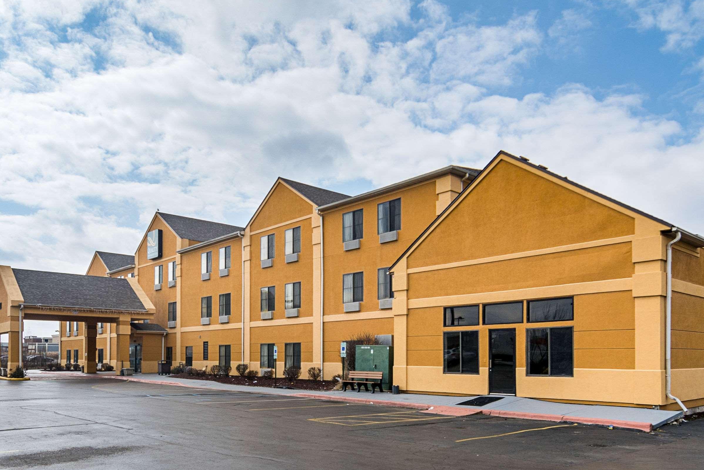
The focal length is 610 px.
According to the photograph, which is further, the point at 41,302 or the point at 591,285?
the point at 41,302

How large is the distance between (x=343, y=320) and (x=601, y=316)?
15930 mm

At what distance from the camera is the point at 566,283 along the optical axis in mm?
18702

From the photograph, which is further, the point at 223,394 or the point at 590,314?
the point at 223,394

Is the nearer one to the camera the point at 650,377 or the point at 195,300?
the point at 650,377

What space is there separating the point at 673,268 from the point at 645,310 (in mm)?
1670

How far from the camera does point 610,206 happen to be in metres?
17.9

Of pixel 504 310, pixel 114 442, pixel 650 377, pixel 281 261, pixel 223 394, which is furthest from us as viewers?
pixel 281 261

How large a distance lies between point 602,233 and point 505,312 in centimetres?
425

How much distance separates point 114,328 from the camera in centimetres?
5513

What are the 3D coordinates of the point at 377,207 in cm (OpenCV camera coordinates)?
(126, -134, 3004)

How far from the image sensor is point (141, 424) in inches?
594

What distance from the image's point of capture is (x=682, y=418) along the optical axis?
52.1ft

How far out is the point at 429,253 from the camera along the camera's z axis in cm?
2355

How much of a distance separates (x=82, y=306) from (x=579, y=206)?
3675 cm

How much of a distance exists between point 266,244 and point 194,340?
1197 centimetres

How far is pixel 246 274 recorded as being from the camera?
39993 mm

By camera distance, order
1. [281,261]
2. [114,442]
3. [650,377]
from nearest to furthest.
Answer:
1. [114,442]
2. [650,377]
3. [281,261]

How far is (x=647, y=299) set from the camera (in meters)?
16.7

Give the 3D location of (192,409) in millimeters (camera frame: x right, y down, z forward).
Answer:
(-4965, 5456, 19251)

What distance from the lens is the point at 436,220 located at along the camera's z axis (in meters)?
23.3

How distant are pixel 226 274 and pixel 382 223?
16.4m

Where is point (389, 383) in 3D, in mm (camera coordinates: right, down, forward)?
(1576, 6152, 25307)
